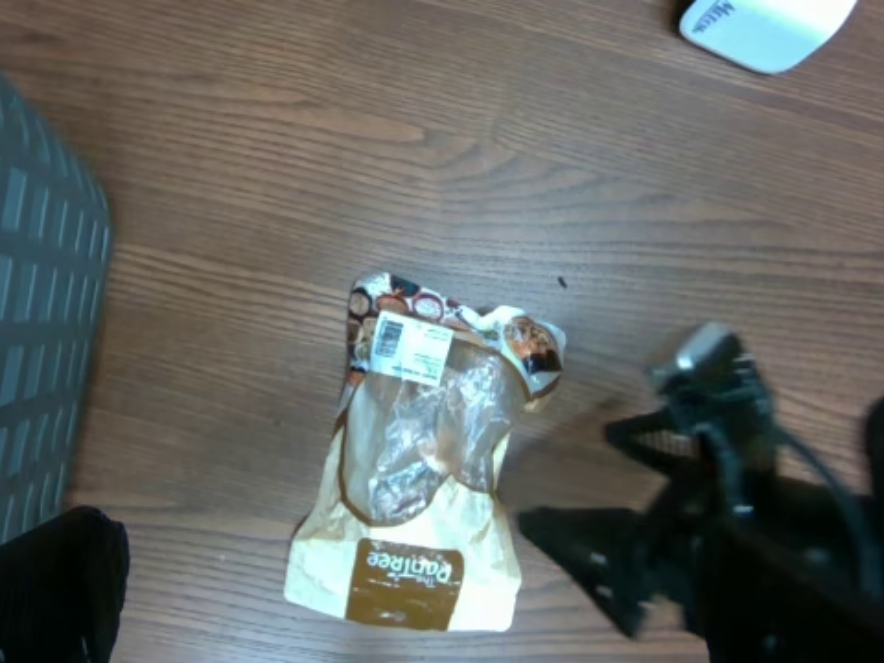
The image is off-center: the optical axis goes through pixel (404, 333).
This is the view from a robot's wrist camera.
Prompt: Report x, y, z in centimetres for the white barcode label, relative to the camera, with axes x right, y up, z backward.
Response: (0.4, -0.5, -38.1)

